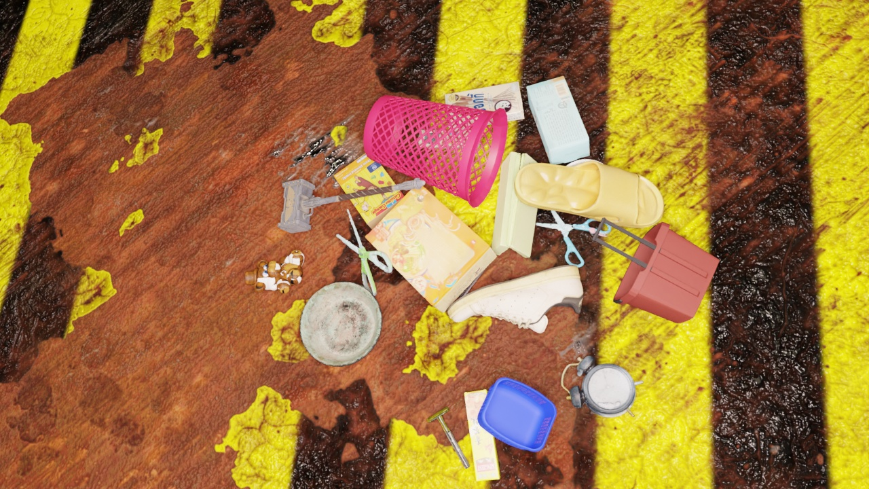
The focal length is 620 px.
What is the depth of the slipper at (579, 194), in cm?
108.3
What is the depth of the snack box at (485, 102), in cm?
123.3
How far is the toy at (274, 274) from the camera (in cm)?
119.9
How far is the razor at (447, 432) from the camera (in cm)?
107.5
